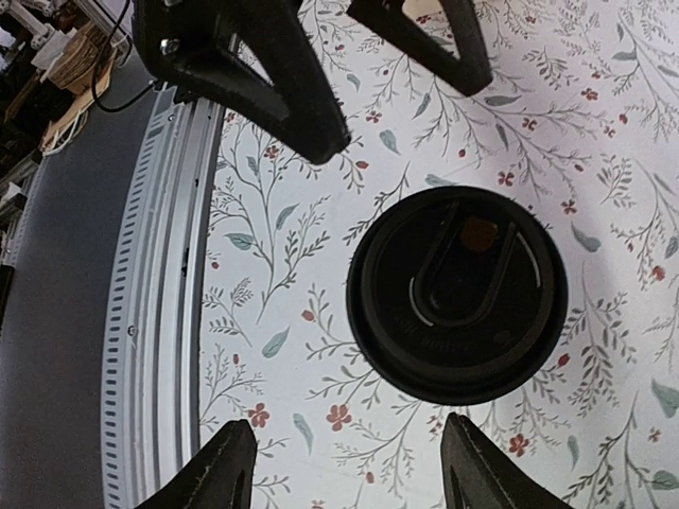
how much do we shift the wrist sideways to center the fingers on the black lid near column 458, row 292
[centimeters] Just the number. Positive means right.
4.0

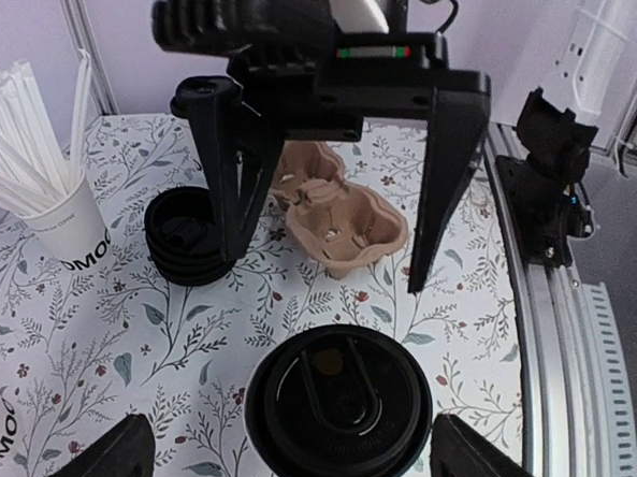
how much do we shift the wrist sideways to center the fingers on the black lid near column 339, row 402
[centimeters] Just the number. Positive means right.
2.1

